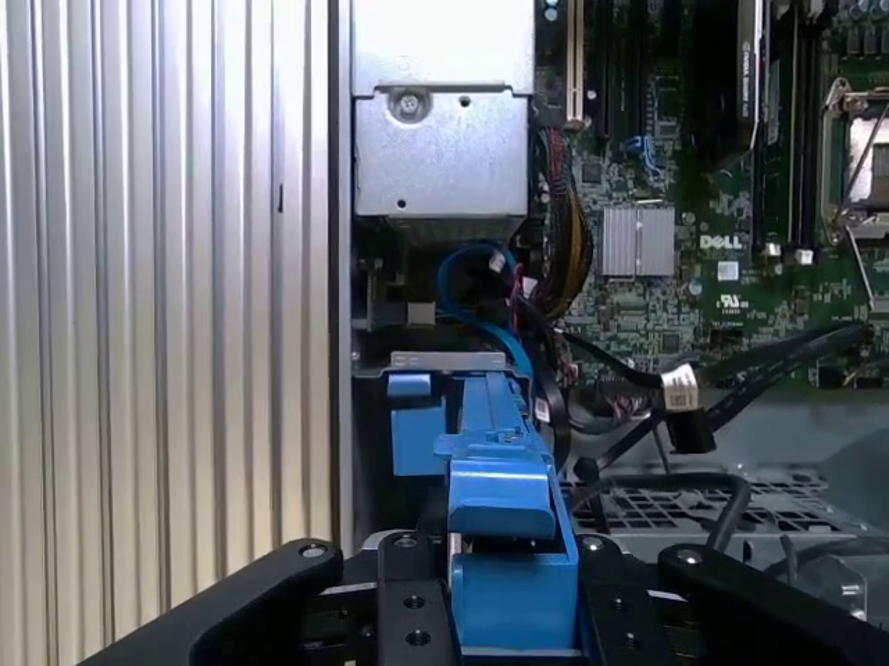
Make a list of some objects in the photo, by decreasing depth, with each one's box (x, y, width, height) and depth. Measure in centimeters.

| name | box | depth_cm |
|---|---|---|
| black cable | [567, 386, 66, 50] | 34.8 |
| black cable | [572, 472, 179, 80] | 34.2 |
| green motherboard | [564, 14, 325, 374] | 34.1 |
| black cable | [700, 322, 157, 61] | 34.0 |
| blue cable | [622, 135, 42, 45] | 32.7 |
| black cable | [581, 458, 29, 76] | 31.8 |
| black cable | [515, 296, 43, 74] | 26.4 |
| blue cable | [436, 241, 97, 136] | 25.5 |
| black cable | [526, 347, 45, 125] | 24.9 |
| black cable | [764, 536, 125, 41] | 23.4 |
| black cable | [779, 534, 20, 53] | 23.0 |

